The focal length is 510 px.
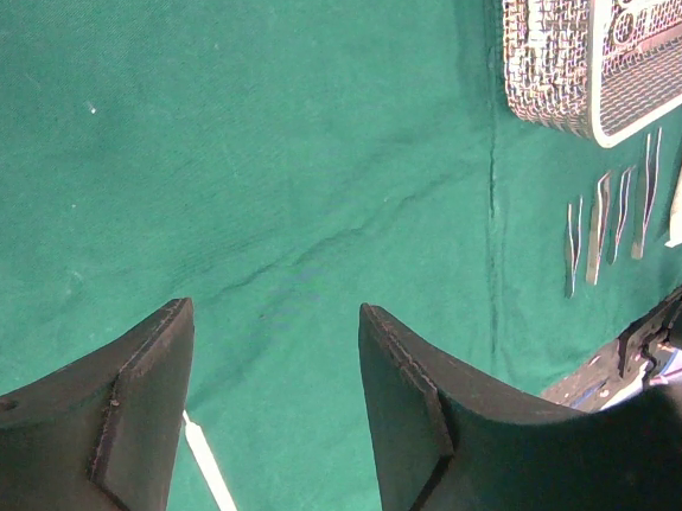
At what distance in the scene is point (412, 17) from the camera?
29.0cm

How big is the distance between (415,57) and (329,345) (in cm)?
18.5

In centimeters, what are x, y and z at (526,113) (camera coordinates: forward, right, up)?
(34.5, 11.9, 9.2)

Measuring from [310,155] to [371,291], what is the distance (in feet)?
0.356

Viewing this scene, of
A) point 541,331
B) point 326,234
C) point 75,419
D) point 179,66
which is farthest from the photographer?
point 541,331

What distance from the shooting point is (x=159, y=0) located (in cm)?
20.8

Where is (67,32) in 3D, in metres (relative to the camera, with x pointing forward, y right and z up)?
(0.190, -0.109, 0.089)

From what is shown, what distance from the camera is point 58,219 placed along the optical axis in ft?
0.694

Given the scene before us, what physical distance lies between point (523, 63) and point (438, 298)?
0.168 m

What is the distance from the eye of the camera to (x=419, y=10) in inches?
11.47

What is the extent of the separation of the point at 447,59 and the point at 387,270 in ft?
0.448

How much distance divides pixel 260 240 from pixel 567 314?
0.358 m

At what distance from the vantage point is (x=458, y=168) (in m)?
0.355

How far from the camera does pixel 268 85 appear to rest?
251mm

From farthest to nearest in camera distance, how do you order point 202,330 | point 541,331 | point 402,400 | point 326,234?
1. point 541,331
2. point 326,234
3. point 202,330
4. point 402,400

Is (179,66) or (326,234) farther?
(326,234)

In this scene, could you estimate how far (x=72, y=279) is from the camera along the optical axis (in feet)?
0.735

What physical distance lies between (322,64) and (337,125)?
34 mm

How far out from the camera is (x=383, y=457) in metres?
0.112

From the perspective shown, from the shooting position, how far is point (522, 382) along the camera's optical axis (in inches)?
20.20

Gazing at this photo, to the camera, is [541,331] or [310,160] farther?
[541,331]

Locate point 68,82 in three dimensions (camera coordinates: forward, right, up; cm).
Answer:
(19.6, -11.1, 7.1)

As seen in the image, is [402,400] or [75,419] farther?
[402,400]
